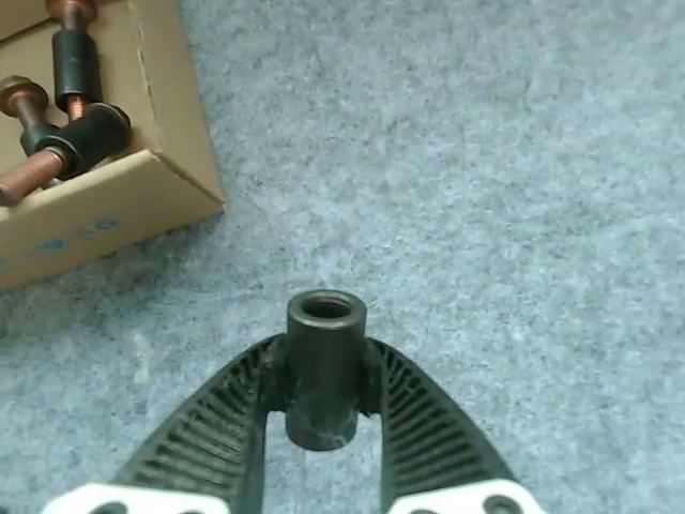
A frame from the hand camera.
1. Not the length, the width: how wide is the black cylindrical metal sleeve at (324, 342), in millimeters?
16mm
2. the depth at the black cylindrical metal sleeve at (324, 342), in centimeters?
10.2cm
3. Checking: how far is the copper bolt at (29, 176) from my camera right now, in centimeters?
16.1cm
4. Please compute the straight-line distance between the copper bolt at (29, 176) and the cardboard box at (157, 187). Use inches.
1.6in
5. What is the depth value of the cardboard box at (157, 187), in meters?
0.168m
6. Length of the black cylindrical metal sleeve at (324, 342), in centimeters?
3.7cm
